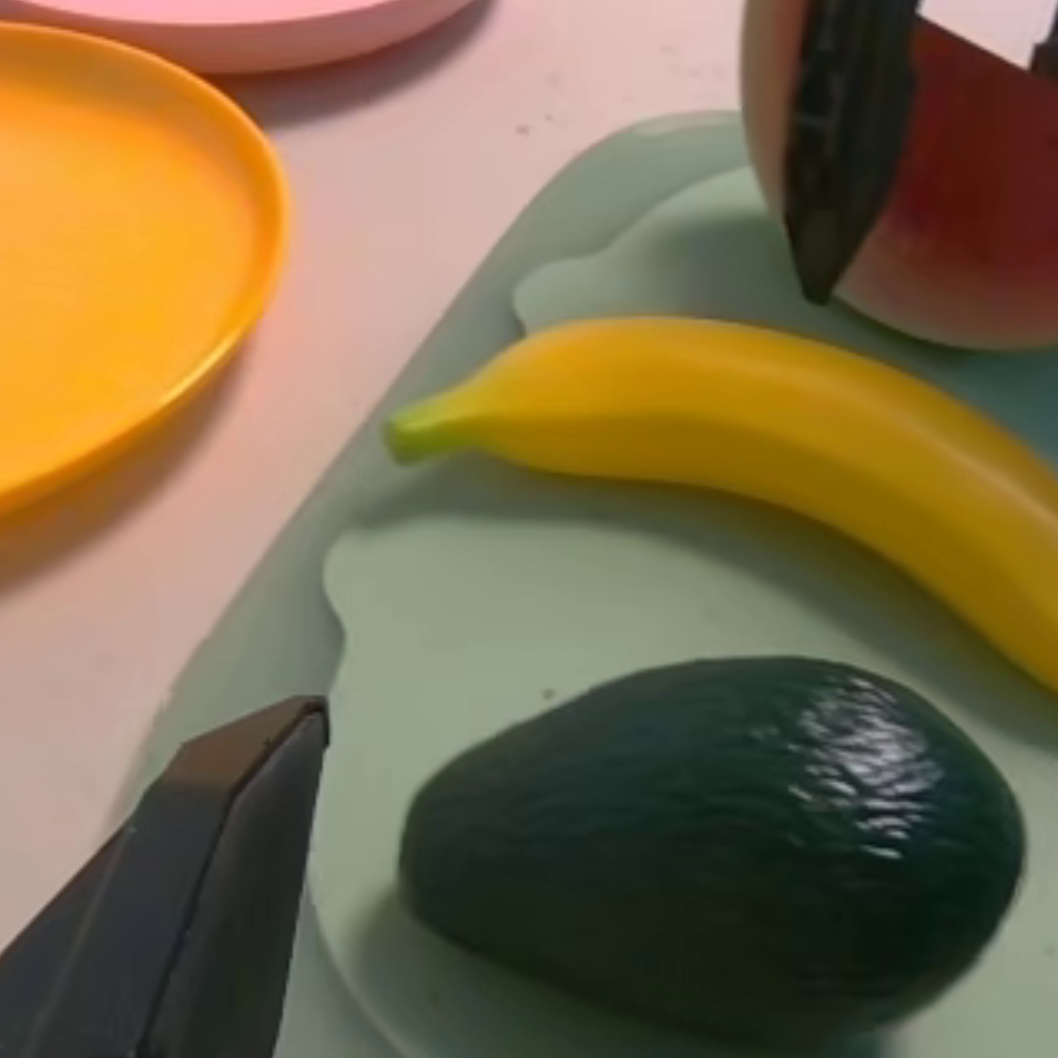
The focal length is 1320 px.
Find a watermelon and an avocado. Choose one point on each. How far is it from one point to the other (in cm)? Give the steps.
Watermelon: at (1043, 224), depth ~ 27.3 cm
Avocado: at (740, 850), depth ~ 16.8 cm
Gap in the image plane ~ 14.1 cm
Depth gap = 27.3 - 16.8 = 10.5 cm
Distance = sqrt(gap in the image plane**2 + depth gap**2) = sqrt(14.1**2 + 10.5**2) = 17.6 cm
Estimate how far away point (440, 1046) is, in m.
0.212
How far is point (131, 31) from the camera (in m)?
0.361
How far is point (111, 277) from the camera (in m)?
0.319
